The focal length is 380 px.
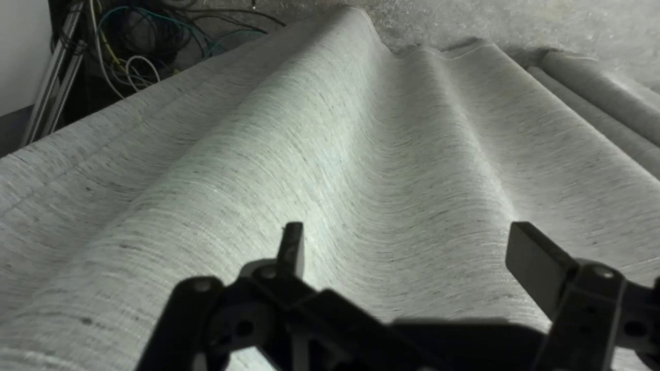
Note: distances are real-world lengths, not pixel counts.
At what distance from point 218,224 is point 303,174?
0.342ft

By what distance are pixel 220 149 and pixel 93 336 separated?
15.2 centimetres

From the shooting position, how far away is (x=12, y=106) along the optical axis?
4.446 ft

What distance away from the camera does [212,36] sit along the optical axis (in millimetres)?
1500

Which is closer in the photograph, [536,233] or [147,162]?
[536,233]

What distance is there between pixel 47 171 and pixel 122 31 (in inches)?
55.86

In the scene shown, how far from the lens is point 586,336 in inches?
3.21

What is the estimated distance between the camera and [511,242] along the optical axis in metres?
0.157

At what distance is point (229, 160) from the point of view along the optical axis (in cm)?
27.0

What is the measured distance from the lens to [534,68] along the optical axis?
4.628 ft

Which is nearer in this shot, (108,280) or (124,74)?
(108,280)

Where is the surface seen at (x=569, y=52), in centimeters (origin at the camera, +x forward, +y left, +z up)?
(137.6, -86.1, 49.1)

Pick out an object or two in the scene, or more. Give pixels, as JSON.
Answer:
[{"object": "curtain", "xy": [392, 170]}]

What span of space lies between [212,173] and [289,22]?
4.398ft

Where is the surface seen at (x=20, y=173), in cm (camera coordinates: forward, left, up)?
(34.3, 28.2, 1.3)

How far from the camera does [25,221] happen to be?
1.052ft

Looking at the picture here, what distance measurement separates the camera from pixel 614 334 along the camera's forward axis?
8.4 centimetres

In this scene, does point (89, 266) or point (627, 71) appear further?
point (627, 71)
